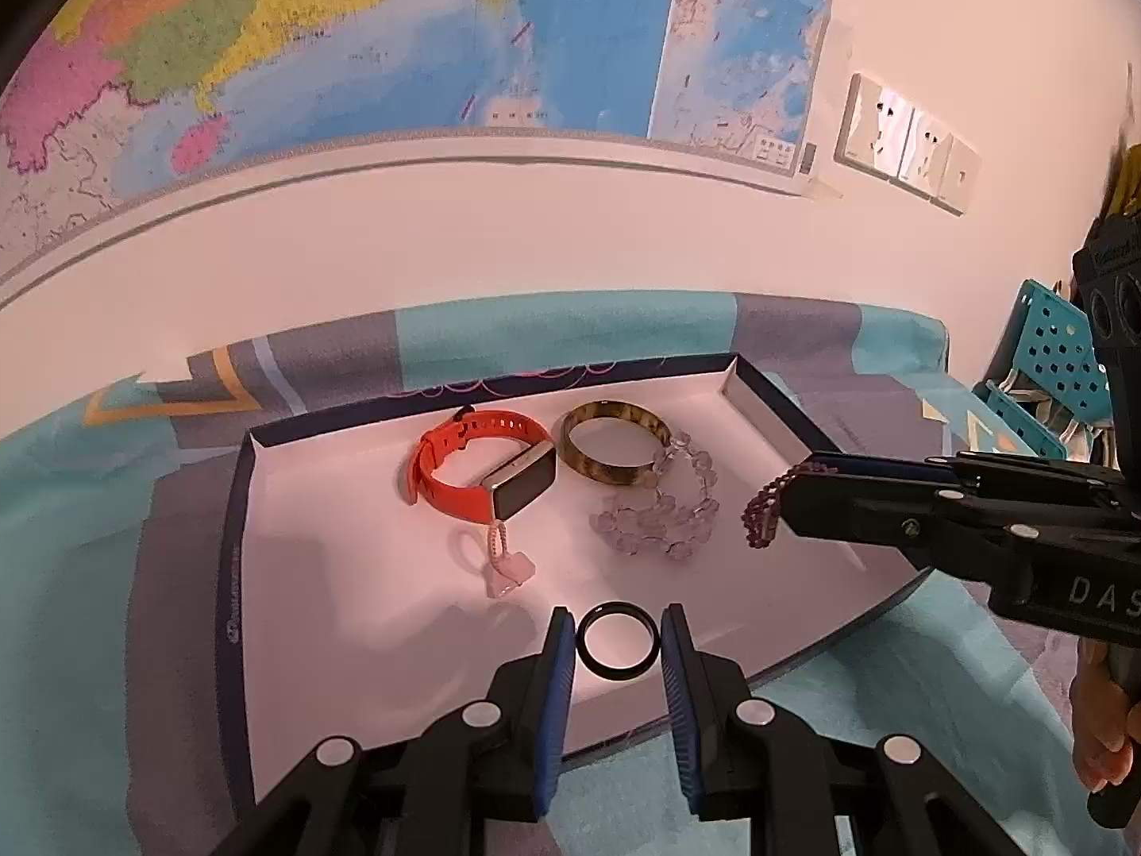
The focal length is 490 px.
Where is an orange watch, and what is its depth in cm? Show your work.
Location: (524, 476)
Edges: (416, 445), (551, 484)
Size in the image = √((551 - 416)² + (484 - 445)²) = 141 px
Real size ≈ 6.7 cm
Distance = focal length × real size / size in the image = 490 × 6.7 / 141 = 23.3 cm
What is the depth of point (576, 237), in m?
0.289
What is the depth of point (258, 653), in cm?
14.1
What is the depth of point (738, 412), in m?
0.311
